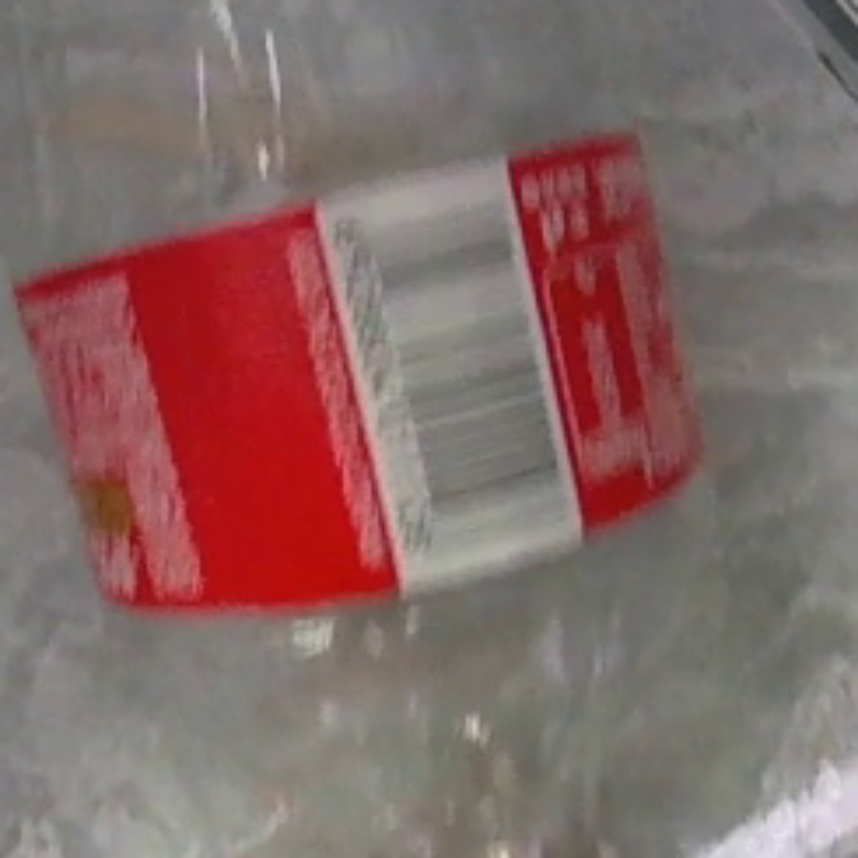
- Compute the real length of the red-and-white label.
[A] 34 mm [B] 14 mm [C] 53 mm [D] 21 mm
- C
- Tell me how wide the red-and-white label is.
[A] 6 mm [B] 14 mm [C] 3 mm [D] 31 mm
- D
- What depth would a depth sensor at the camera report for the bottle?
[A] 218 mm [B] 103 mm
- B
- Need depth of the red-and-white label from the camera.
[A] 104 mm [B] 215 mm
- A
